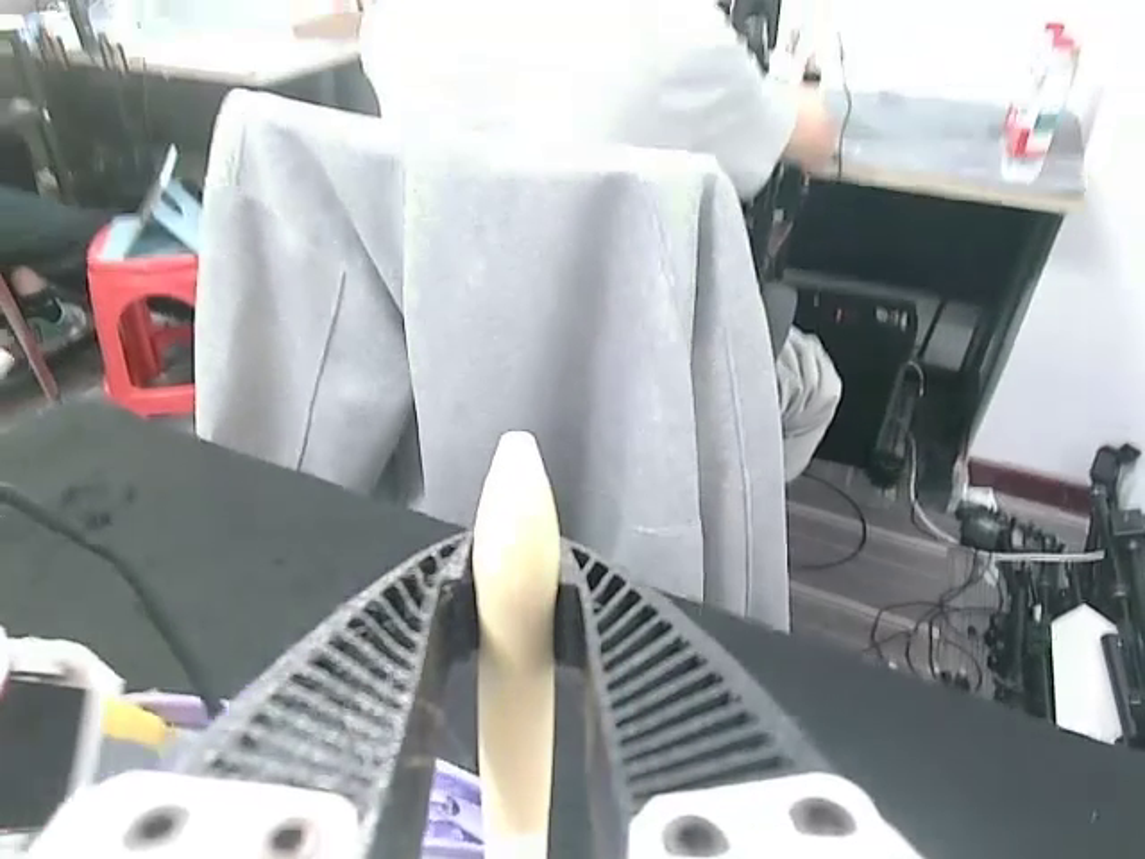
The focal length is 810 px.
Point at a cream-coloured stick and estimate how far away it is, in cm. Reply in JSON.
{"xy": [516, 519], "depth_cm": 12.3}
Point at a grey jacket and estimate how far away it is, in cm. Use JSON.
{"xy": [503, 323], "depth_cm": 70.1}
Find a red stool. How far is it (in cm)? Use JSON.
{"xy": [142, 305], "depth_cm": 168.8}
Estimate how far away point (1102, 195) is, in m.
1.409
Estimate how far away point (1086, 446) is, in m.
1.631
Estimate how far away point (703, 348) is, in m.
0.695
